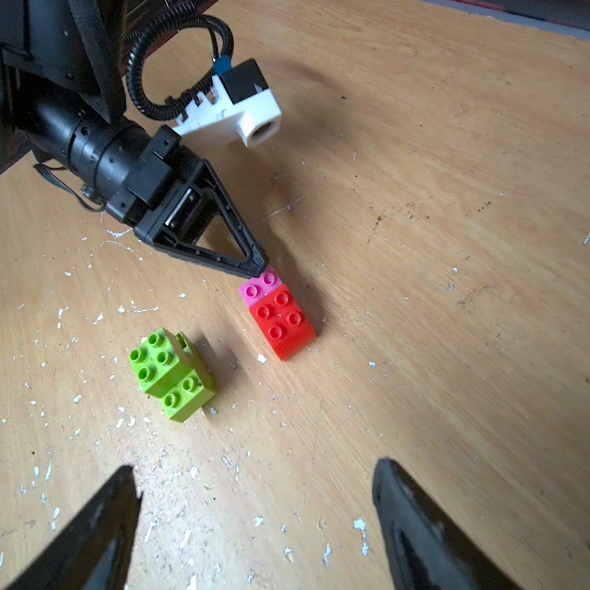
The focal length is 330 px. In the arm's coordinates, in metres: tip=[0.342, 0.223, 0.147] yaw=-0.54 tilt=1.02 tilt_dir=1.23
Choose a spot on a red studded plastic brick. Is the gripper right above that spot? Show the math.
Red studded plastic brick: pixel (287, 328)
Spot straight below the gripper: (314, 490)
Gap right in the image ≈ -0.008 m
Gap up in the image ≈ 0.094 m
Image right, in the arm's axes = (cos(yaw), sin(yaw)) = (cos(-0.54), sin(-0.54)) = (0.858, -0.514)
Image up, in the arm's axes = (-sin(yaw), cos(yaw)) = (0.514, 0.858)
Move = gap right × image right + gap up × image up = -0.008 × (0.858, -0.514) + 0.094 × (0.514, 0.858) = (0.041, 0.085) m
New position = tip + move = (0.342, 0.223) + (0.041, 0.085) = (0.383, 0.308) m
Distance to move = √(0.041² + 0.085²) = 0.094 m
Lined up (within 0.02 m)? 0.094 ≥ 0.02, so no
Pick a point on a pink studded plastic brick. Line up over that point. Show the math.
Pink studded plastic brick: pixel (260, 285)
Spot straight below the gripper: (314, 490)
Gap right in the image ≈ -0.024 m
Gap up in the image ≈ 0.126 m
Image right, in the arm's axes = (cos(yaw), sin(yaw)) = (cos(-0.54), sin(-0.54)) = (0.858, -0.514)
Image up, in the arm's axes = (-sin(yaw), cos(yaw)) = (0.514, 0.858)
Move = gap right × image right + gap up × image up = -0.024 × (0.858, -0.514) + 0.126 × (0.514, 0.858) = (0.044, 0.120) m
New position = tip + move = (0.342, 0.223) + (0.044, 0.120) = (0.386, 0.343) m
Distance to move = √(0.044² + 0.120²) = 0.128 m
Lined up already (within 0.02 m)? 0.128 ≥ 0.02, so no
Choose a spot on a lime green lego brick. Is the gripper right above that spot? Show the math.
Lime green lego brick: pixel (189, 396)
Spot straight below the gripper: (314, 490)
Gap right in the image ≈ -0.075 m
Gap up in the image ≈ 0.051 m
Image right, in the arm's axes = (cos(yaw), sin(yaw)) = (cos(-0.54), sin(-0.54)) = (0.858, -0.514)
Image up, in the arm's axes = (-sin(yaw), cos(yaw)) = (0.514, 0.858)
Move = gap right × image right + gap up × image up = -0.075 × (0.858, -0.514) + 0.051 × (0.514, 0.858) = (-0.038, 0.082) m
New position = tip + move = (0.342, 0.223) + (-0.038, 0.082) = (0.304, 0.305) m
Distance to move = √((-0.038)² + 0.082²) = 0.090 m
Lined up (within 0.02 m)? 0.090 ≥ 0.02, so no
